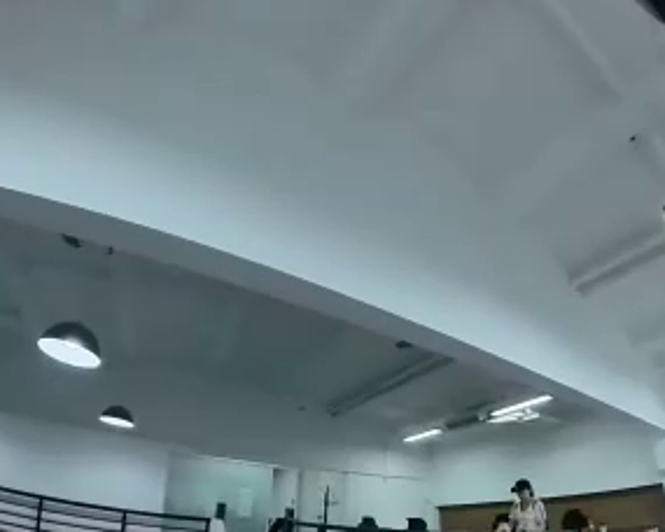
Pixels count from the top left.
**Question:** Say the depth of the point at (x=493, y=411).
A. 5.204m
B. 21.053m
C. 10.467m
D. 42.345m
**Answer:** A.

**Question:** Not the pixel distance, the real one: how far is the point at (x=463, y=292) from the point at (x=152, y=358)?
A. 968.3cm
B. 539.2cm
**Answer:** B.

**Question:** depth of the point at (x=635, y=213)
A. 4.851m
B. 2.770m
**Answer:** B.

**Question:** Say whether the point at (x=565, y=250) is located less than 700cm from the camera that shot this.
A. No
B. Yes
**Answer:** B.

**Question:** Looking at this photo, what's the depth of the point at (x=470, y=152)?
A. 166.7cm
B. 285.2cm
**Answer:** B.

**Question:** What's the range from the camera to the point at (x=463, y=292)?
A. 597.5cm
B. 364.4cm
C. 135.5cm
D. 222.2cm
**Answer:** D.

